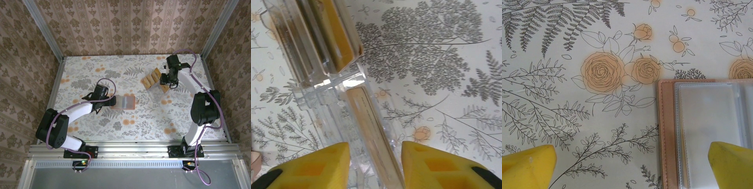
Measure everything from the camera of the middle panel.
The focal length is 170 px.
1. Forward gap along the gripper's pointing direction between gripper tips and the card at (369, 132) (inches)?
The gripper's remaining advance to be level with the card at (369, 132) is 3.6 inches.
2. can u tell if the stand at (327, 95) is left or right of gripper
The stand at (327, 95) lies to the gripper's left.
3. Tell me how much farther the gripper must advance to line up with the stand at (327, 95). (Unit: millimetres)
Measured along the approach axis, the fingertips are short of the stand at (327, 95) by 116 millimetres.
